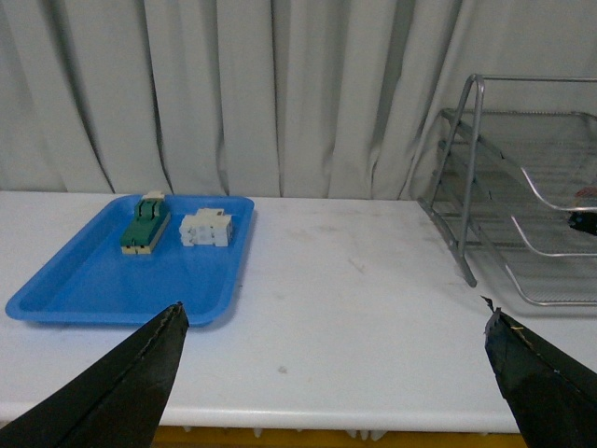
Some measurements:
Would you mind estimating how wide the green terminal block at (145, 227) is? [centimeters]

5.3cm

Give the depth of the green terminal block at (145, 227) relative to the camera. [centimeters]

59.4cm

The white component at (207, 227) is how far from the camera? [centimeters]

58.1cm

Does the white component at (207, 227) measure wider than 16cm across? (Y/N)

N

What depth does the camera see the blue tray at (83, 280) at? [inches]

20.6in

